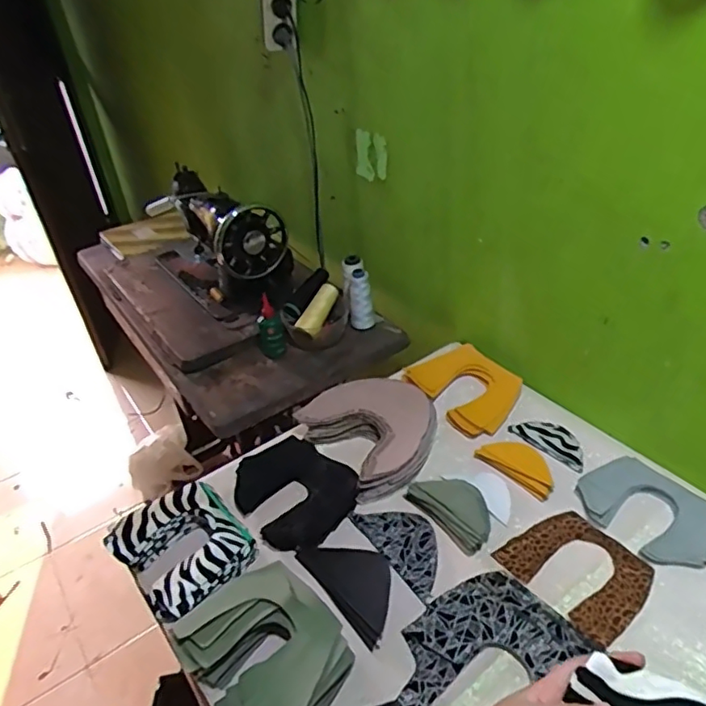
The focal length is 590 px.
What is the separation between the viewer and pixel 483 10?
27.99 inches

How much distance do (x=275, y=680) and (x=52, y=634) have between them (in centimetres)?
120.1

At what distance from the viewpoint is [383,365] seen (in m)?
1.058

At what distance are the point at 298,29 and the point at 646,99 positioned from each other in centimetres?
60.2

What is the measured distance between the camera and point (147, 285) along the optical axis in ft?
4.108

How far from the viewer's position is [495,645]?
1.965 ft

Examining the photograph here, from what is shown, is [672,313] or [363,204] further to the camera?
[363,204]

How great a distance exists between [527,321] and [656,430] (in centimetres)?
22.0

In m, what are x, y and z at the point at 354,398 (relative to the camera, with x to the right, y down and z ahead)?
(0.002, 0.068, 0.882)

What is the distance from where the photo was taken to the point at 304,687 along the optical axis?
0.554m

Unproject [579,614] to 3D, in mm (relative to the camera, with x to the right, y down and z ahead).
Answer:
(238, 274, 622)

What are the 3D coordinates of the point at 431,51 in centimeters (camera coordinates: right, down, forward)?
(10.9, -41.6, 81.9)

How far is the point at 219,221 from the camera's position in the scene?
1039 mm

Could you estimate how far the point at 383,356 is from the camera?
1.051 metres

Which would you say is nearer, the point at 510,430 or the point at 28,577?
the point at 510,430

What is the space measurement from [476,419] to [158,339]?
0.630 m

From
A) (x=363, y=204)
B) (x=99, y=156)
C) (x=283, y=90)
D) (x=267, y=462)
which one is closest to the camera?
(x=267, y=462)

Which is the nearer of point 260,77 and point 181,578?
point 181,578

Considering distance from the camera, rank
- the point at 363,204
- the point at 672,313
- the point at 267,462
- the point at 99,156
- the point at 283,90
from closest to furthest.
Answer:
the point at 672,313
the point at 267,462
the point at 363,204
the point at 283,90
the point at 99,156

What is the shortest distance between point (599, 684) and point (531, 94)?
618mm

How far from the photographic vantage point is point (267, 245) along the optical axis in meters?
1.085

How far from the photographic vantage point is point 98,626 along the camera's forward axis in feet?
4.778

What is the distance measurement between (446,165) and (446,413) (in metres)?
0.369
